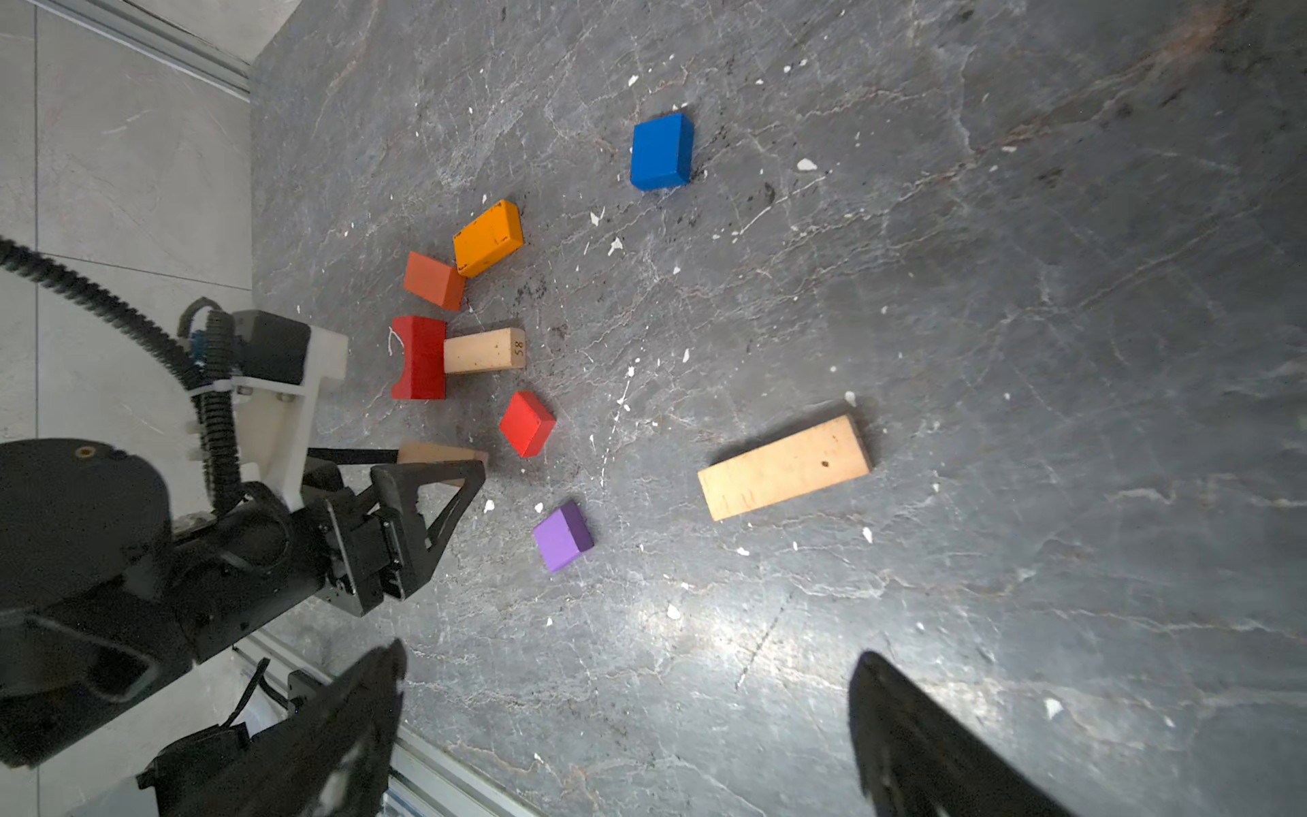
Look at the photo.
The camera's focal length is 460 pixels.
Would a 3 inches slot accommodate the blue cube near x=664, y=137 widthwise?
yes
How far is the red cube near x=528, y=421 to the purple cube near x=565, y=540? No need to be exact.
3 inches
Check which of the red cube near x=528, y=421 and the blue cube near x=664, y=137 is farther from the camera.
the red cube
